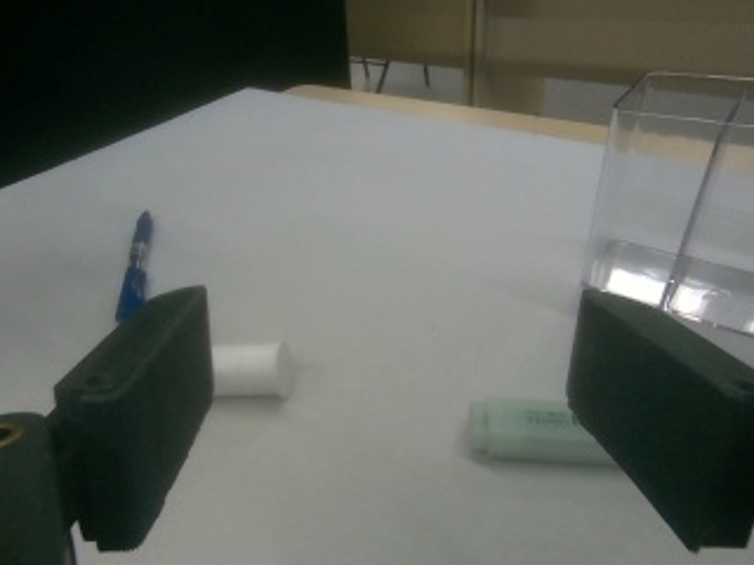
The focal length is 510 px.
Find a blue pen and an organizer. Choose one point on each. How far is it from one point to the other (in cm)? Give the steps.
Blue pen: pixel (133, 286), depth ≈ 32.2 cm
Organizer: pixel (717, 231), depth ≈ 22.5 cm
Gap across the image ≈ 29.9 cm
Depth gap = 32.2 − 22.5 = 9.7 cm
Total distance = √(gap across the image² + depth gap²) = √(29.9² + 9.7²) = 31.4 cm
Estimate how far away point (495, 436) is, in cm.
20.3
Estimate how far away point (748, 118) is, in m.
0.240
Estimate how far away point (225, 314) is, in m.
0.305
